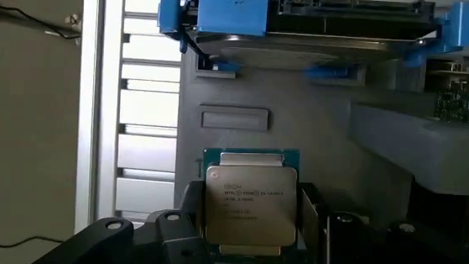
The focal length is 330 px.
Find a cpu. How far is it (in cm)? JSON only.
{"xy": [251, 199], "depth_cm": 13.7}
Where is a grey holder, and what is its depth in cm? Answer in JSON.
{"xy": [325, 111], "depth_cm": 27.1}
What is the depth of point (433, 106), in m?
0.245
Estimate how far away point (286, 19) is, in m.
0.125
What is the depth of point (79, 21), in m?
1.092
